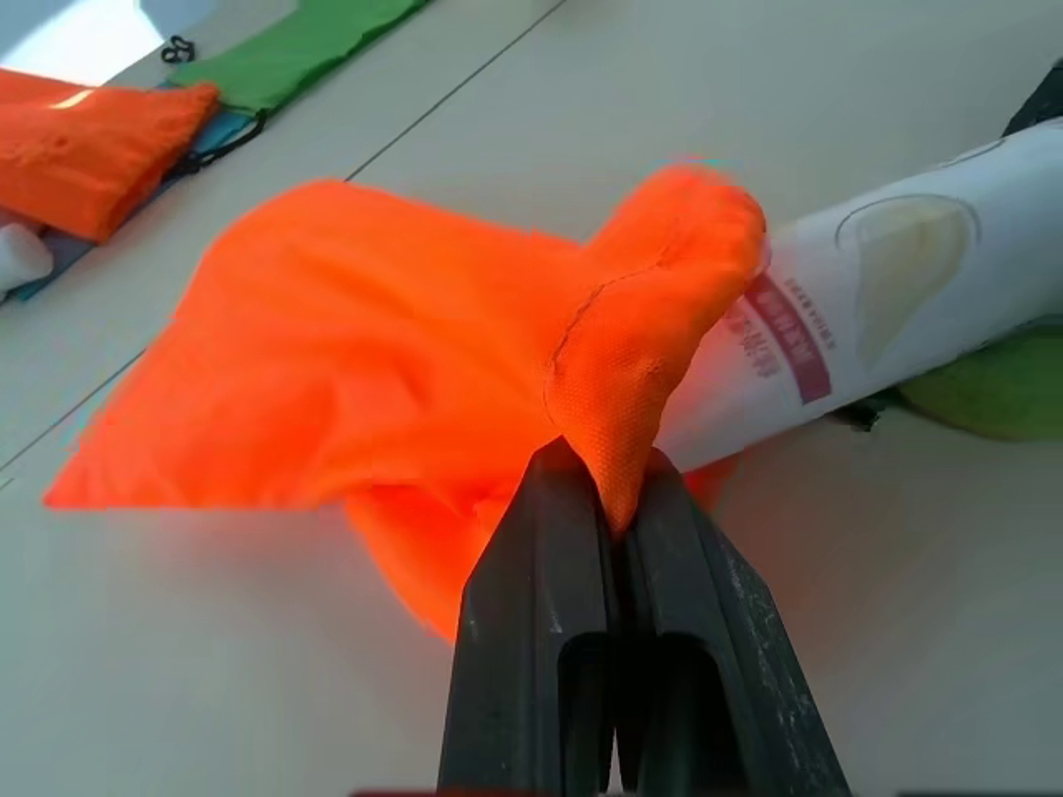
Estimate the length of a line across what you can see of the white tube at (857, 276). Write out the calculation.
Actual span: about 3.7 cm
Endpoints: (829, 210), (901, 381)
Span in pixels = sqrt((901 - 829)^2 + (381 - 210)^2) = 186 px
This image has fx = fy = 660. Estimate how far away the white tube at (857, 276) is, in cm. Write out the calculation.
Depth = focal length * actual span / span in pixels = 660 * 3.7 / 186 = 13.1 cm
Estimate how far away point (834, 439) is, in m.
0.14
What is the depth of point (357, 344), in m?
0.15
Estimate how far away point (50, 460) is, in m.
0.23
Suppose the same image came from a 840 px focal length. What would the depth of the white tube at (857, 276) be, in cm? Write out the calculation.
Depth = focal length * actual span / span in pixels = 840 * 3.7 / 186 = 16.7 cm
